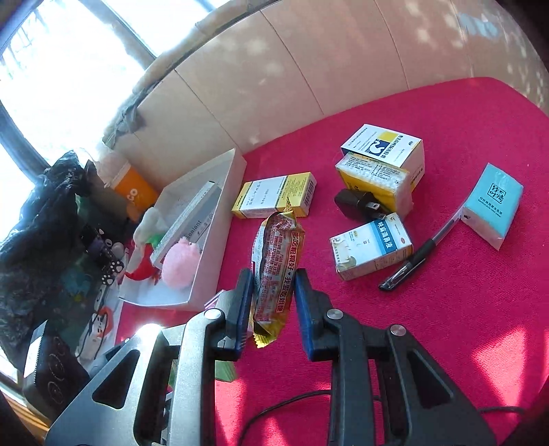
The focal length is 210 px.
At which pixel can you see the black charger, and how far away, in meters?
[357, 204], 0.175 meters

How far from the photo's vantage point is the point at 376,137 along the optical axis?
19.1 centimetres

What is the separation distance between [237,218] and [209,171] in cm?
18.2

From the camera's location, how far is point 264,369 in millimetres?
168

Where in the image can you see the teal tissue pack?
[494, 202]

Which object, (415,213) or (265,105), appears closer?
(415,213)

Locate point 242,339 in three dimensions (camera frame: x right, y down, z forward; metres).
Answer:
(-0.012, 0.045, 0.074)

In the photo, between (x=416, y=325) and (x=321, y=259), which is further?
(x=321, y=259)

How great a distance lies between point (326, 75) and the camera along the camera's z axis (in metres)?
0.307

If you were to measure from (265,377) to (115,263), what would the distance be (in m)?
0.493

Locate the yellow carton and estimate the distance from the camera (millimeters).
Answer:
[275,194], 273 millimeters

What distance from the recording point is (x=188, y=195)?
18.65 inches

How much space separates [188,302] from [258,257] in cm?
15.4

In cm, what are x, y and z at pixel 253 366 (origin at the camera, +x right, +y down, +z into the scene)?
(-1.9, 14.1, 17.5)

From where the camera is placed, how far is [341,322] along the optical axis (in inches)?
2.93

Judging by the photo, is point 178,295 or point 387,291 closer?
point 387,291

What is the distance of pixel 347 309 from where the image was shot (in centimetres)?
16.4

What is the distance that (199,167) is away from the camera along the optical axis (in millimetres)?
444

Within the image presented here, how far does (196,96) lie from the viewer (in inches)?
13.75

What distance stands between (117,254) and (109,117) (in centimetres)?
38.7

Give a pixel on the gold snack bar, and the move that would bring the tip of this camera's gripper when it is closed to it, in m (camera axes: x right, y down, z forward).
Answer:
(276,260), offset (0.001, -0.017, -0.019)

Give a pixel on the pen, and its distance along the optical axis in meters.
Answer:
(412,261), 0.145 meters

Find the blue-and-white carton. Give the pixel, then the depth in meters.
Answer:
[372, 247], 0.160 meters
